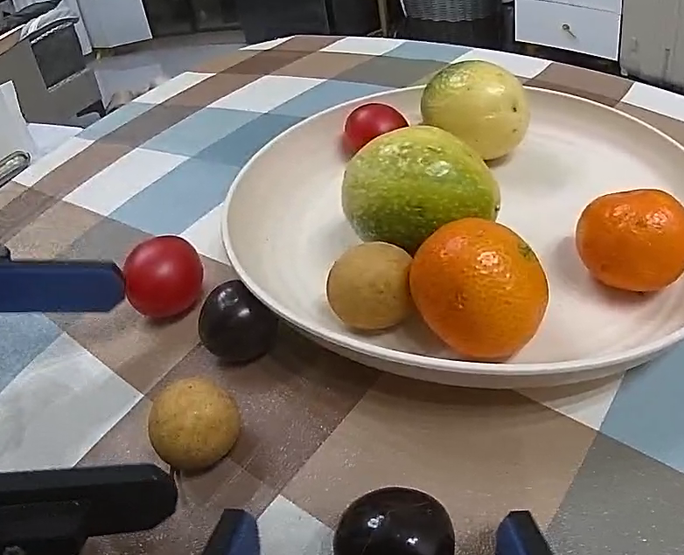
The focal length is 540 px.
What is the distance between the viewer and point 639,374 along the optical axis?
147 mm

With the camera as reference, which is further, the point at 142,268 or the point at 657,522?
the point at 142,268

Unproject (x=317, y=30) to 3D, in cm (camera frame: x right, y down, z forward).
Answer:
(-10.7, -100.5, 199.9)

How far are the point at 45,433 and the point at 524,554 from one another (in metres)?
0.164

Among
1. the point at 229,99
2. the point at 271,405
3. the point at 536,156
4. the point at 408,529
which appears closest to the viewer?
the point at 408,529

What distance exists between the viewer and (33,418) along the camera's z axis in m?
0.174

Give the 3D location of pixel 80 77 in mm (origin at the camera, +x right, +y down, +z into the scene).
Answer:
(-878, -722, 1588)

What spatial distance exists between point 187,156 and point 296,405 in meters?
0.212

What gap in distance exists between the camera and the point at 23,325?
219 millimetres

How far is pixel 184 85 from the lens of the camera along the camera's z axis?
448mm

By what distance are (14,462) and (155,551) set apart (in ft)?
0.245

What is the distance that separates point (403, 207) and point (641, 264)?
7.7 cm

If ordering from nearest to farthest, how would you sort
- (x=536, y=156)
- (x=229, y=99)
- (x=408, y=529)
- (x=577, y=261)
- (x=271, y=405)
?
(x=408, y=529) → (x=271, y=405) → (x=577, y=261) → (x=536, y=156) → (x=229, y=99)

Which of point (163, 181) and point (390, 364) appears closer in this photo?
point (390, 364)

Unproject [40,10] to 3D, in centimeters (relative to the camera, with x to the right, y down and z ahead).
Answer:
(-102.6, -98.5, 148.2)

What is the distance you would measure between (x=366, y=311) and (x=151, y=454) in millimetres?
80

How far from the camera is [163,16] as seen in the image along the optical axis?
2.570m

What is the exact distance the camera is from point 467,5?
5.281 ft

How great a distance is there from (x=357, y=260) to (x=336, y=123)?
124 mm

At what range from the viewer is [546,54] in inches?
62.53

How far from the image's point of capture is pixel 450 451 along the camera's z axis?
0.454ft

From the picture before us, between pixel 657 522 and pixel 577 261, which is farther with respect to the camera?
pixel 577 261

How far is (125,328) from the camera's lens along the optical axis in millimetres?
201
